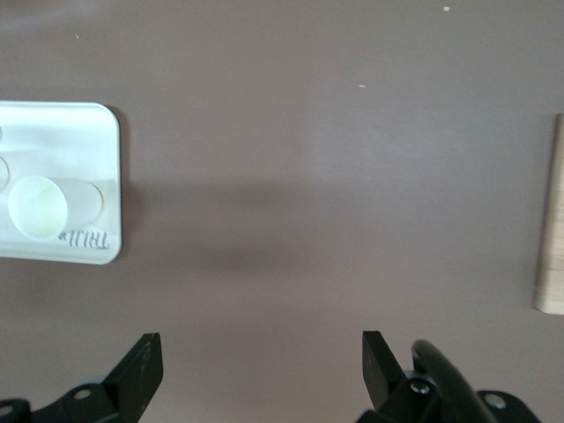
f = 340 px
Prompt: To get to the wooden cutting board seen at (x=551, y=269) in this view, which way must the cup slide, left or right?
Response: right

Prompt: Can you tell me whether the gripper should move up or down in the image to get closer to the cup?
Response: up

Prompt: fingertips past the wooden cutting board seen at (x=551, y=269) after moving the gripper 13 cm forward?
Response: No

